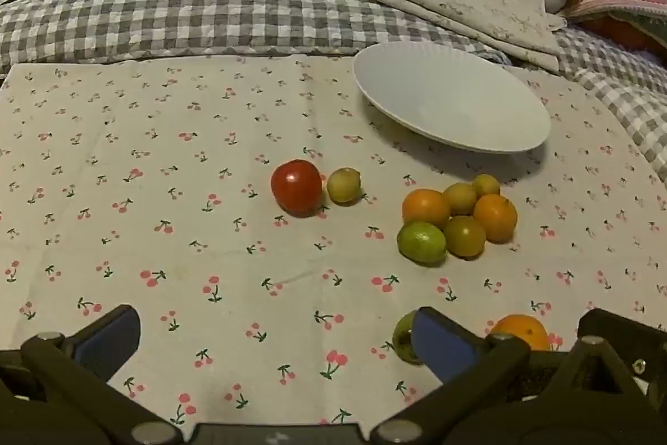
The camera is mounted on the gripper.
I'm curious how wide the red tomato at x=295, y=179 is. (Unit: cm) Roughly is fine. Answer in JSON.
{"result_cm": 4}
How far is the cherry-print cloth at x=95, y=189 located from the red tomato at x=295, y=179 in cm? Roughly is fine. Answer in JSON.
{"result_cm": 17}
